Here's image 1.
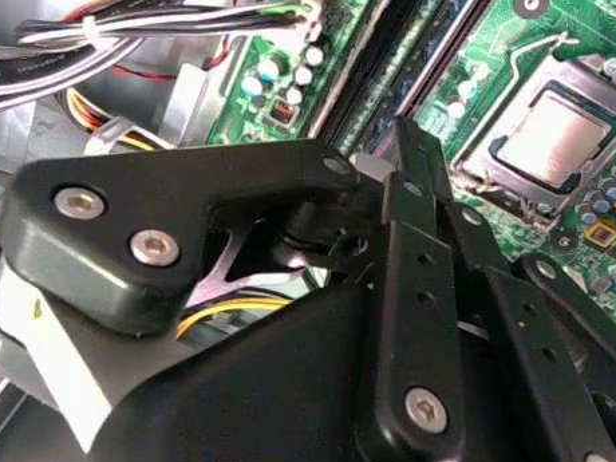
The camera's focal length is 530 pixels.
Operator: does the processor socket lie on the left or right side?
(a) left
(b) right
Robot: (b)
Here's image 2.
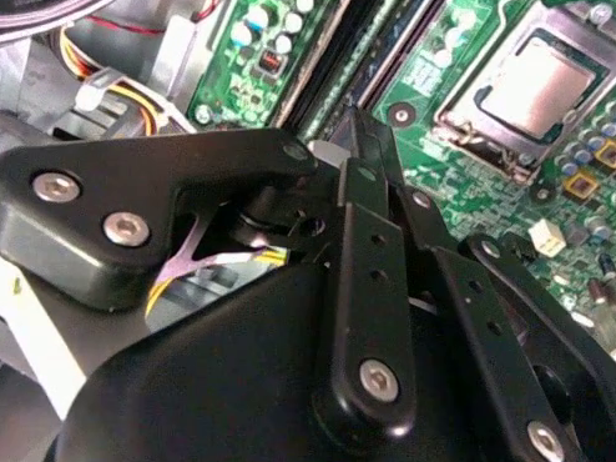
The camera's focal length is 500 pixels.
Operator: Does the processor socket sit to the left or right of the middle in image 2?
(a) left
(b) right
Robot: (b)
